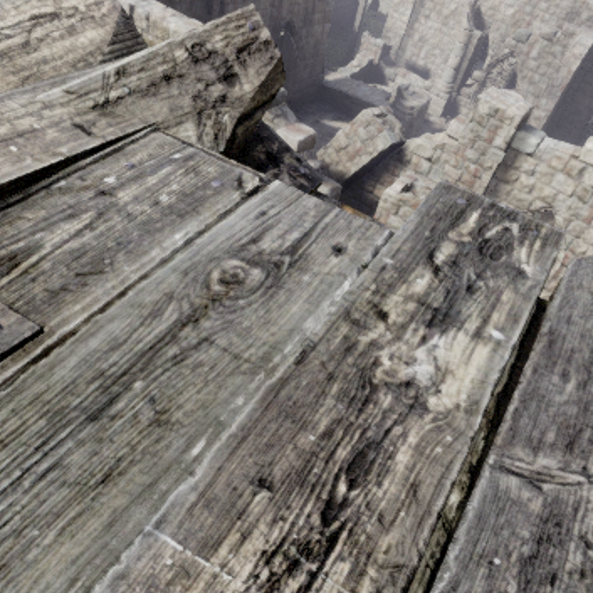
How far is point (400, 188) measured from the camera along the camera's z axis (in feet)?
37.5

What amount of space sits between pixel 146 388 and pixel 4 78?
1979 millimetres

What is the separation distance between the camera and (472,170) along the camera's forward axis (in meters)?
15.0

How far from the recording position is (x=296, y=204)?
215 centimetres

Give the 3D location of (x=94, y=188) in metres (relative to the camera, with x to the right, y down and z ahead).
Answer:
(-0.75, -0.40, 2.10)

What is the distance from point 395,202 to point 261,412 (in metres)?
10.2

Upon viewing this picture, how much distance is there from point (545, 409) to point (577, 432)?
100mm

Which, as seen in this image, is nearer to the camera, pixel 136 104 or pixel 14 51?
pixel 136 104

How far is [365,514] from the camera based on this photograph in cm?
123

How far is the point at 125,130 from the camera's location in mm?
2374

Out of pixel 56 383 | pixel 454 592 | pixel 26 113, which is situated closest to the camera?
pixel 454 592

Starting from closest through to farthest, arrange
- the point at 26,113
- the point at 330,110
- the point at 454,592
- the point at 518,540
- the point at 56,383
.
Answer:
1. the point at 454,592
2. the point at 518,540
3. the point at 56,383
4. the point at 26,113
5. the point at 330,110

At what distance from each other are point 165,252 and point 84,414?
66 centimetres

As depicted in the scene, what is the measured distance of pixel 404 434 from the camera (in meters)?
1.40

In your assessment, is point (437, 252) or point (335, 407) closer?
point (335, 407)

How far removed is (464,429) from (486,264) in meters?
0.75

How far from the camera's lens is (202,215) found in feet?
6.70

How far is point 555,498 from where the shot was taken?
1.25 meters

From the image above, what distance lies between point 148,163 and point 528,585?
6.45ft

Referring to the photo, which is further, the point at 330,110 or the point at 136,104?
the point at 330,110

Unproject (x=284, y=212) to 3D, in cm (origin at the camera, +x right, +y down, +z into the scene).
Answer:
(-4, -32, 211)

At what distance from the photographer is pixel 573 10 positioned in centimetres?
2696

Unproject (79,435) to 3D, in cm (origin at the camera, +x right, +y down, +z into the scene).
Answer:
(-53, 35, 136)
